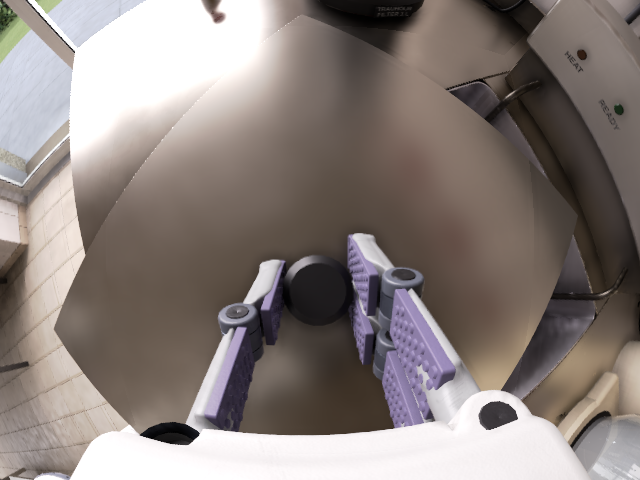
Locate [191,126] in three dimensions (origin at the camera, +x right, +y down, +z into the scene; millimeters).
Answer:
(-92, -82, 170)

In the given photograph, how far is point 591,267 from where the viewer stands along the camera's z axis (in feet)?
0.649

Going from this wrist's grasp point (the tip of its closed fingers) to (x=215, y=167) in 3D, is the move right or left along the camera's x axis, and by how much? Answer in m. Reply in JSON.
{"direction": "left", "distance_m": 0.067}

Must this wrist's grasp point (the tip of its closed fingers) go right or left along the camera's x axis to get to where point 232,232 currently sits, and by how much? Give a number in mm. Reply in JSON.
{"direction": "left", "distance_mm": 52}

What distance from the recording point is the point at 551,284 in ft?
0.512

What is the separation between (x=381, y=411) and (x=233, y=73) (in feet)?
0.854

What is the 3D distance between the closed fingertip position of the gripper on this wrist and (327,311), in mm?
11

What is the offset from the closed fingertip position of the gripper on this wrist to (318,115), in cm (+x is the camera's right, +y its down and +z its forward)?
(0.0, -10.8, 4.3)

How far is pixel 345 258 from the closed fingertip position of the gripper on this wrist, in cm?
3.6

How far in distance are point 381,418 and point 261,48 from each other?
28.4cm

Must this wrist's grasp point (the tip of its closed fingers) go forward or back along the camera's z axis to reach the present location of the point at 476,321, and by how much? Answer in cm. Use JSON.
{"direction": "forward", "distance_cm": 2.4}

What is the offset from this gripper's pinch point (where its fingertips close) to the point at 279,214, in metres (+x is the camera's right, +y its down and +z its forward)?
(-0.023, -0.039, 0.033)

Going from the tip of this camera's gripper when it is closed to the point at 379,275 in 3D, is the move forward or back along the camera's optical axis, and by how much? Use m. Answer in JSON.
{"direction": "back", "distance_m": 0.027}

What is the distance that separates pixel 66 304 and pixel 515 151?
0.383 m

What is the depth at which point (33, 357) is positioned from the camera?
37.82 inches

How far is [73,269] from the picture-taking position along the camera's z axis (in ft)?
3.457

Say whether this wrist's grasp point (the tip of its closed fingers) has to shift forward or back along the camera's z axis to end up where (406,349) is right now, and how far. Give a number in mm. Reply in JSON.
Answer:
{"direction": "back", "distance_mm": 59}

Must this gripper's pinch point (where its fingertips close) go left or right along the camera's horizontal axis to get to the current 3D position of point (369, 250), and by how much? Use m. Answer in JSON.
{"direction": "right", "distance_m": 0.022}

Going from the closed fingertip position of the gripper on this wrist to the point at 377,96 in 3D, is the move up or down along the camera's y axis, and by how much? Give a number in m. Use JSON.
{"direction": "up", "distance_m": 0.127}

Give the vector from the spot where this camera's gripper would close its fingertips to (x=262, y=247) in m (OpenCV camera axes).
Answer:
(-0.033, -0.020, 0.030)
